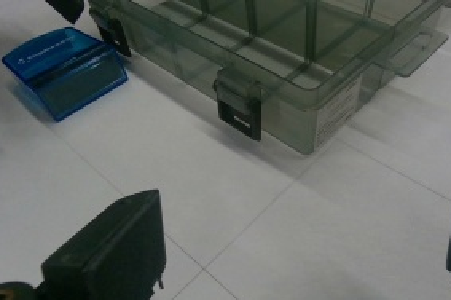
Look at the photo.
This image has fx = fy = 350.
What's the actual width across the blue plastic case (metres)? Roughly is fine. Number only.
0.05
